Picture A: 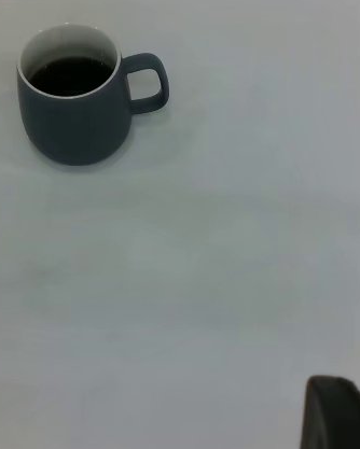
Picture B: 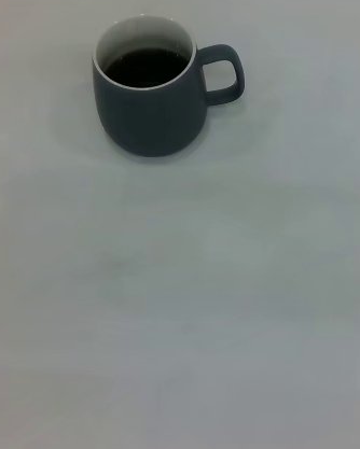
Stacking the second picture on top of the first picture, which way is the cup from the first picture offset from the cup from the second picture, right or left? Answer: Left
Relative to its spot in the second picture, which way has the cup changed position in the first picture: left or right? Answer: Left
